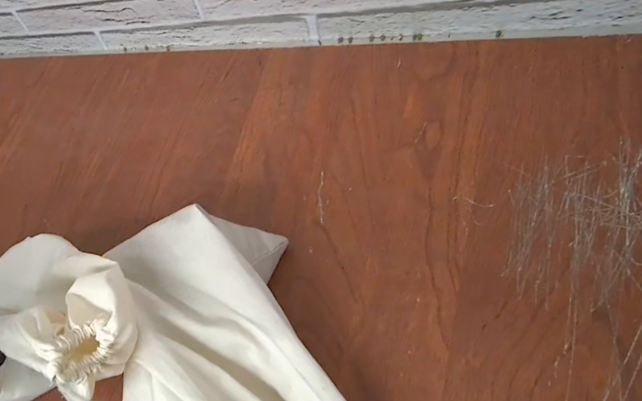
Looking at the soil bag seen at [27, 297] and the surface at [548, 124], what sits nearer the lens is the soil bag seen at [27, 297].
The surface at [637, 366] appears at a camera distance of 15.0 inches.
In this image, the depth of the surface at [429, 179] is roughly 18.7 inches.
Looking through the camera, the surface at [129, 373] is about 12.7 inches away.
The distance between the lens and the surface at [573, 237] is 17.0 inches.
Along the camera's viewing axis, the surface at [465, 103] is 20.1 inches out.
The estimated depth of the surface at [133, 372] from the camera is 12.7 inches.
